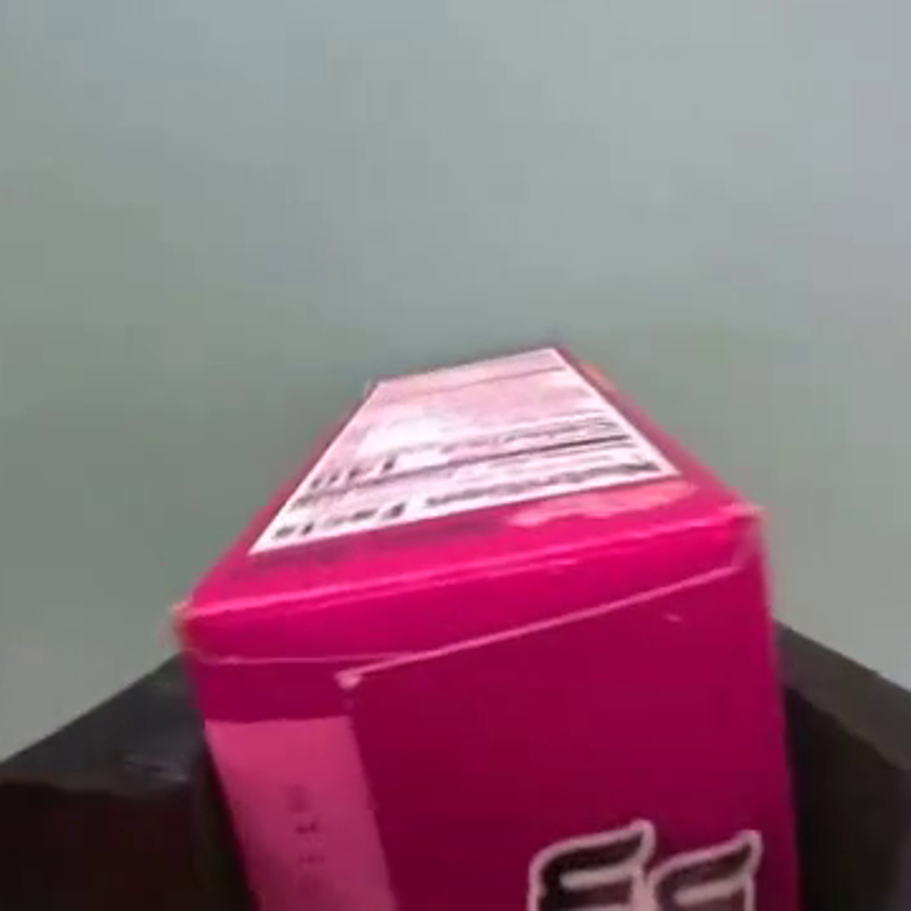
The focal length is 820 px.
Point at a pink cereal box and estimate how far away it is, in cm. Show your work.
Pixel: (482, 633)
Endpoints: (194, 684), (770, 617)
Size in pixels = √((770 − 194)² + (684 − 617)²) = 580 px
Physical size ≈ 4.2 cm
Distance = focal length × physical size / size in pixels = 820 × 4.2 / 580 = 5.9 cm
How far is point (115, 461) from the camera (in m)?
0.187
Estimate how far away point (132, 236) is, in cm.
17.3
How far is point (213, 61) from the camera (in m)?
0.162
